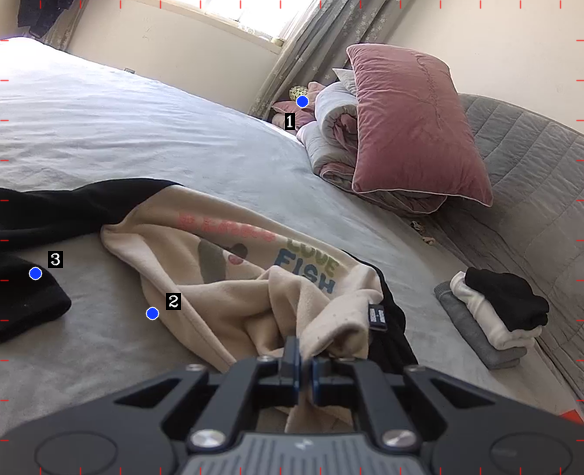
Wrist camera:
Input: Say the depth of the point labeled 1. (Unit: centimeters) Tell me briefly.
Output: Roughly 175.9 cm.
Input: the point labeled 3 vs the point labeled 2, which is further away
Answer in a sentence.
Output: The farther one is the point labeled 2.
